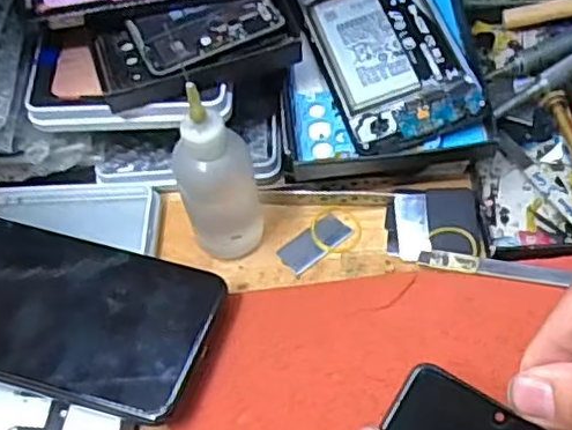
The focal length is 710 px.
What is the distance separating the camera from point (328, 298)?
0.351m

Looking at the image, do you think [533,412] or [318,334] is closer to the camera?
[533,412]

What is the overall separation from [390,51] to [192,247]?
146mm

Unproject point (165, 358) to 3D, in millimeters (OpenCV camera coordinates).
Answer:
(-53, 64, 318)

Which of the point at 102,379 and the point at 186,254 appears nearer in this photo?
the point at 102,379

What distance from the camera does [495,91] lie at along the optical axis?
410 mm

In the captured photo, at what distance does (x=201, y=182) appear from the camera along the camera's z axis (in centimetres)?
33.2

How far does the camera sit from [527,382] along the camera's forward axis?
0.784ft

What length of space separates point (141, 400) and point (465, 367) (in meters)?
0.146

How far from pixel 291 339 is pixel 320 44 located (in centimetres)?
15.6

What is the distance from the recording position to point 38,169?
0.383 meters

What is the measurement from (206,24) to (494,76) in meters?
0.170

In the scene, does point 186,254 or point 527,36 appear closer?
point 186,254

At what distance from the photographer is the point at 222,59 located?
353 millimetres

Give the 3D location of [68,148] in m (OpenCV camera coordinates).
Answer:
(-0.111, -0.034, 0.382)

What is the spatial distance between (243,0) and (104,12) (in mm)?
68

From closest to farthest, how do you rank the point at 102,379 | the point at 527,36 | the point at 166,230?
the point at 102,379, the point at 166,230, the point at 527,36

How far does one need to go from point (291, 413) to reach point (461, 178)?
158 millimetres

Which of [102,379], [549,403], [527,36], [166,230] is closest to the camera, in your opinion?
[549,403]

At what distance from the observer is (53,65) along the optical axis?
14.69 inches

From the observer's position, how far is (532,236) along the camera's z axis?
1.172ft

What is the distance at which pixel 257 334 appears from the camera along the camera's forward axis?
34.3 cm

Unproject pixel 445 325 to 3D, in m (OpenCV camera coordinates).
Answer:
(0.077, 0.053, 0.334)
